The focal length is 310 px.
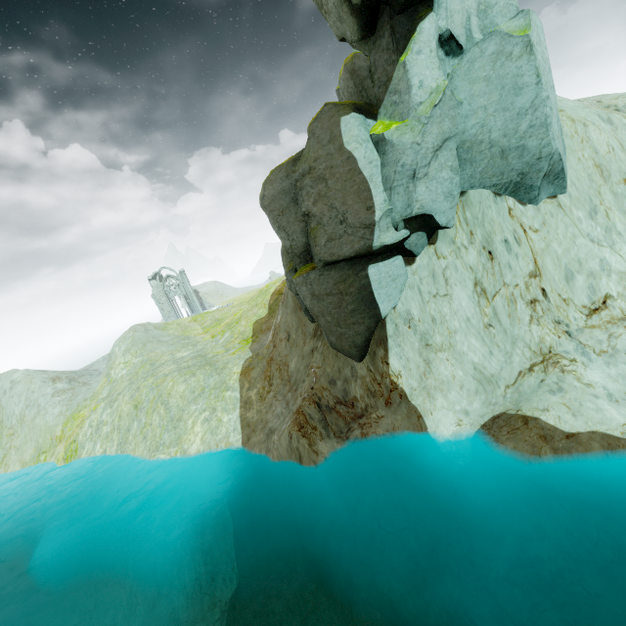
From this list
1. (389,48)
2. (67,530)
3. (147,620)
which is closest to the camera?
(389,48)

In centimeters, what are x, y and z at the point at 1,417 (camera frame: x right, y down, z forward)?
(-3369, 1126, 3384)

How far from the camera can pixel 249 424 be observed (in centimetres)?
1917

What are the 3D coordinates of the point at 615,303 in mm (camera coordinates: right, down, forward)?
(11349, -348, 11734)

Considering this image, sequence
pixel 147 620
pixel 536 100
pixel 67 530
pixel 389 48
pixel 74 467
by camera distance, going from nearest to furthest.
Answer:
pixel 536 100, pixel 389 48, pixel 147 620, pixel 67 530, pixel 74 467

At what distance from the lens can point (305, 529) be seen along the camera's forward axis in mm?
14672

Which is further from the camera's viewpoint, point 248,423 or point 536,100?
point 248,423

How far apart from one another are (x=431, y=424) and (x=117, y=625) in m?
20.9

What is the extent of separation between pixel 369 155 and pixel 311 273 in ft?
17.9

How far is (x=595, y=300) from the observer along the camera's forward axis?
471 inches

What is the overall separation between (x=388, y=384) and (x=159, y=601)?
16011mm

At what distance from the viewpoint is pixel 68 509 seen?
923 inches

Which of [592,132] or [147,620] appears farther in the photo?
[147,620]

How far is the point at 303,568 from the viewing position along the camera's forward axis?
14.3 m

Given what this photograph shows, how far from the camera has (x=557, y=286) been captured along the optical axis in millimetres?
12273

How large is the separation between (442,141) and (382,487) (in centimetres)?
1420

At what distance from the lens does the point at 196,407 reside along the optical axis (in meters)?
22.1

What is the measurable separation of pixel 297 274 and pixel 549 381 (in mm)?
10881

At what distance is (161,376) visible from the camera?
26266mm

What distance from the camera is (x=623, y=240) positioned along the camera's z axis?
12.0 meters

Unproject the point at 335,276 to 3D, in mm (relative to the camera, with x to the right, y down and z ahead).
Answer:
(1071, -1709, 14586)

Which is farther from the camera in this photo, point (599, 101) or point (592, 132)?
point (599, 101)

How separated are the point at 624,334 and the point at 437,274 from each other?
6.77m
